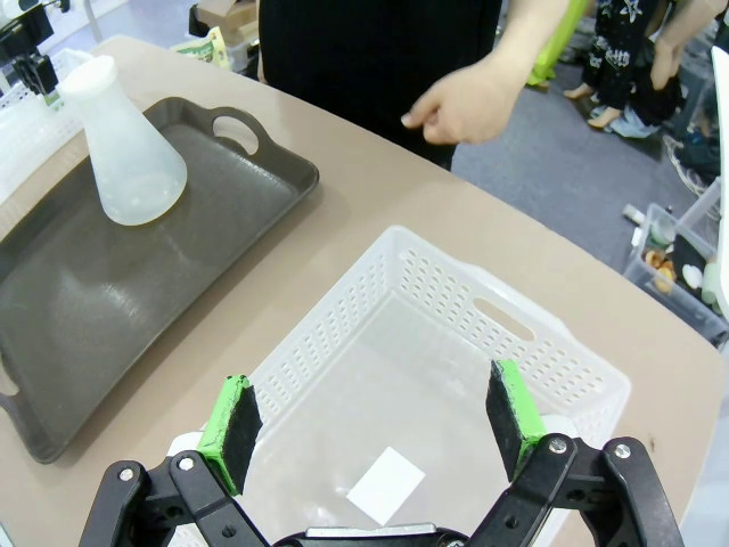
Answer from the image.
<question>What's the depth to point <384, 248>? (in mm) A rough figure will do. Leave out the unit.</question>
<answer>305</answer>
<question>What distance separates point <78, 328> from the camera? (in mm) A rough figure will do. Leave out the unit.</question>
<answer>339</answer>
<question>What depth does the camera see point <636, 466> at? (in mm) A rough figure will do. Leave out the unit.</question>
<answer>73</answer>
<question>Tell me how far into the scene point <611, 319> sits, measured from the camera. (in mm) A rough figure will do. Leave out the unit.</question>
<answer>349</answer>
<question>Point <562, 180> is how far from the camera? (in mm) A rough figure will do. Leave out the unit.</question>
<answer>1549</answer>
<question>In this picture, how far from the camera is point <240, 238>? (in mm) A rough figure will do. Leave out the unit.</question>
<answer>387</answer>
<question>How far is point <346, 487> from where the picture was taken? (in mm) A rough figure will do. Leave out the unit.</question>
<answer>283</answer>
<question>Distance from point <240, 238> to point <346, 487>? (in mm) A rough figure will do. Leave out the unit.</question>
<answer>245</answer>
